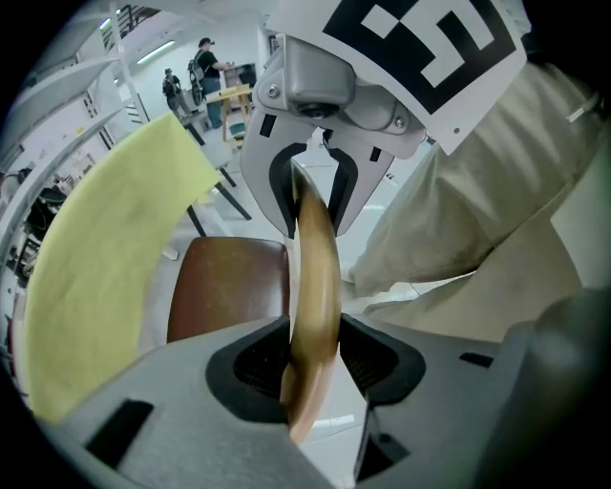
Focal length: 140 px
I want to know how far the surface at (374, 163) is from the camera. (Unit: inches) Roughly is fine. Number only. 3
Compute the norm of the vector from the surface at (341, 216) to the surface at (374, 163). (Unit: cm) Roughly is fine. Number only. 5
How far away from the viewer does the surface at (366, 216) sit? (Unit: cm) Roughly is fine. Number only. 109
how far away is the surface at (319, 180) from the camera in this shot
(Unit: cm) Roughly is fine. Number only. 126
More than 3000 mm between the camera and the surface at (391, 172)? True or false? false
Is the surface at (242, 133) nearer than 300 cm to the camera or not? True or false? true
